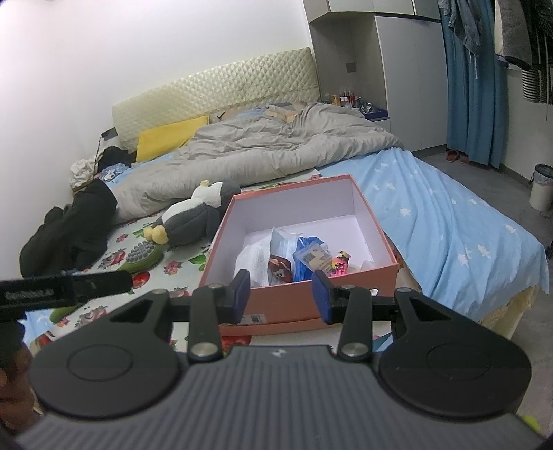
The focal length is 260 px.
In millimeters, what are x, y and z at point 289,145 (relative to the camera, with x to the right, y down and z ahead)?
(38, -311, 1090)

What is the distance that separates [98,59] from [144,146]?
1.07 m

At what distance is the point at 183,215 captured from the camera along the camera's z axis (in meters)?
0.65

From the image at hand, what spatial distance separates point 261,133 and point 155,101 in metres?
1.34

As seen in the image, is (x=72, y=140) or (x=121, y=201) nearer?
(x=121, y=201)

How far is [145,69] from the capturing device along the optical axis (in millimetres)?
1772

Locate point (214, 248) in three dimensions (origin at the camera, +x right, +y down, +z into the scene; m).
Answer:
(-0.126, 0.059, 0.475)

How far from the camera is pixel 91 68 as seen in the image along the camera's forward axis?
5.225 feet

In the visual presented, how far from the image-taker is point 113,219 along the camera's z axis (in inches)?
35.90

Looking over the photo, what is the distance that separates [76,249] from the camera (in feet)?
2.28

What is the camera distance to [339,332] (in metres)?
0.39

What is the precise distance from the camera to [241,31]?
1.78 m

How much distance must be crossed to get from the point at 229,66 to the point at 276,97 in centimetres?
48.9

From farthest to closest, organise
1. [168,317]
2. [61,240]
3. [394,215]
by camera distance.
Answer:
[61,240]
[394,215]
[168,317]

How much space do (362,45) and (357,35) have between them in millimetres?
114

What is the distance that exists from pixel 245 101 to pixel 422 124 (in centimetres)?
157.9

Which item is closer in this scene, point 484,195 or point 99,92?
point 484,195

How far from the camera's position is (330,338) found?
0.38 metres

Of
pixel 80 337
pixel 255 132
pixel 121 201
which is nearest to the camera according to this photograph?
pixel 80 337

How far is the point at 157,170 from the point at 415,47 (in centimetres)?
213.5

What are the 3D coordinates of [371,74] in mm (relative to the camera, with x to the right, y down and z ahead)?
(772, -1213, 1853)

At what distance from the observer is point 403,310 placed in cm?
7.9

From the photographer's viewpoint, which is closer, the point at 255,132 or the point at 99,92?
the point at 255,132
